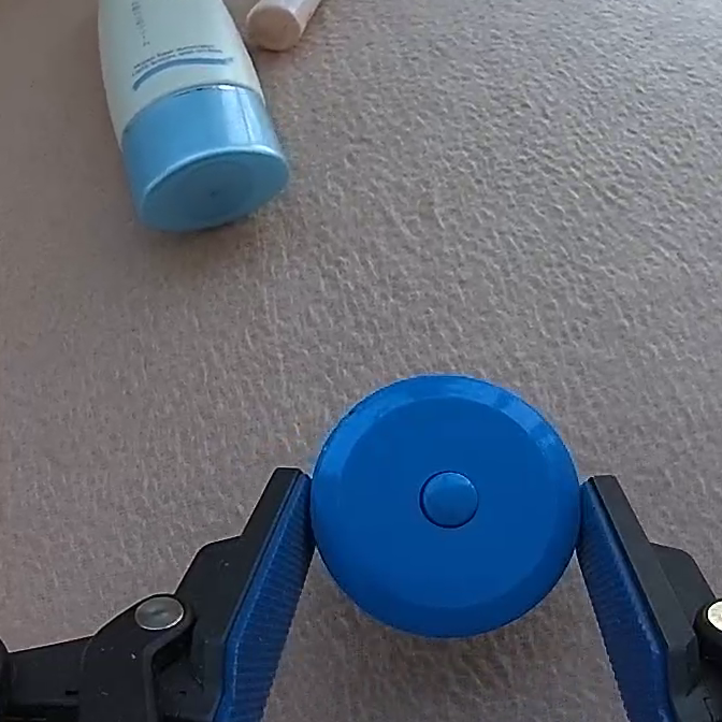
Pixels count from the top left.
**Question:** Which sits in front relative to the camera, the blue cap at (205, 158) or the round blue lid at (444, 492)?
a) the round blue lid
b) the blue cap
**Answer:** a)

